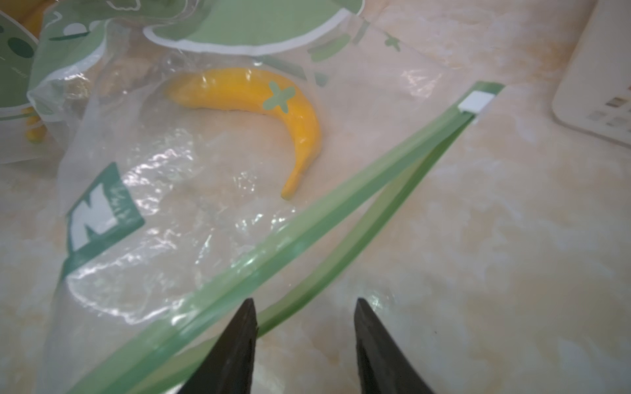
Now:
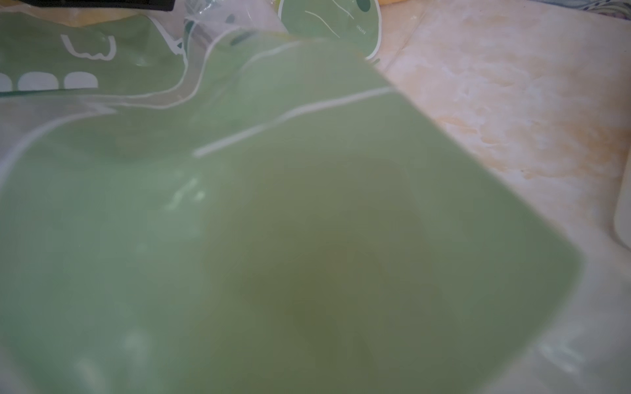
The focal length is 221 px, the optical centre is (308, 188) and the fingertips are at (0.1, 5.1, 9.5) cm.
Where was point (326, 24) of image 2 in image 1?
out of view
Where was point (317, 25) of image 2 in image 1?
out of view
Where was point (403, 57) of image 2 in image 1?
[385, 14]
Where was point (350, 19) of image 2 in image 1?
out of view
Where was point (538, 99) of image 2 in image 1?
[501, 30]
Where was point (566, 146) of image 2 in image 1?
[522, 61]
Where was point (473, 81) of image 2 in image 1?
[444, 24]
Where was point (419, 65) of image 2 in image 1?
[398, 19]
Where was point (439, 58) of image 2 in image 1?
[416, 11]
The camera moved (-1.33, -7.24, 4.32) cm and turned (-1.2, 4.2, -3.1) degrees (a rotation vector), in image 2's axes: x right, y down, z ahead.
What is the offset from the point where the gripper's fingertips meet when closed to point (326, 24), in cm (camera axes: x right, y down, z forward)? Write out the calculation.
Same point in image 1: out of view, so can't triangulate
Depth ≈ 21.9 cm
Right of the camera ≈ 1.9 cm
Down from the camera ≈ -15.2 cm
Offset = (right, down, depth) − fingertips = (1.9, -15.2, 21.9) − (0.1, 5.1, 9.5) = (1.8, -20.3, 12.4) cm
If I closed now, would that point be between the fingertips? no
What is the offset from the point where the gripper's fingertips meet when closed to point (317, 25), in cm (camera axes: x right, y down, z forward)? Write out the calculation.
Same point in image 1: out of view, so can't triangulate
Depth ≈ 22.0 cm
Right of the camera ≈ 0.9 cm
Down from the camera ≈ -15.2 cm
Offset = (right, down, depth) − fingertips = (0.9, -15.2, 22.0) − (0.1, 5.1, 9.5) = (0.8, -20.3, 12.5) cm
If I closed now, would that point be between the fingertips? no
